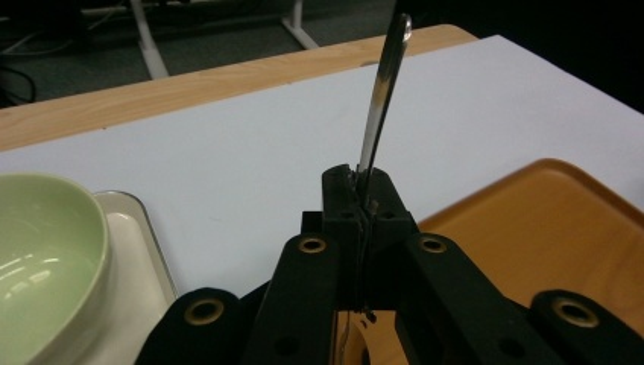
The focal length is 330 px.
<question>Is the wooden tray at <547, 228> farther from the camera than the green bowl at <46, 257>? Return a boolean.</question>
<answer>True</answer>
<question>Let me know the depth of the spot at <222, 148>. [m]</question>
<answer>Approx. 0.306 m.</answer>
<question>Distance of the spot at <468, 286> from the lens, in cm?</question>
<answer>Approx. 6.1 cm.</answer>
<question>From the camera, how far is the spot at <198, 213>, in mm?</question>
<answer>Approx. 256 mm.</answer>
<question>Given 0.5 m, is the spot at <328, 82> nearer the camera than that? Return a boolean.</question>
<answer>True</answer>
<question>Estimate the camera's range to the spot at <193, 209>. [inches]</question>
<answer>Approx. 10.2 in.</answer>
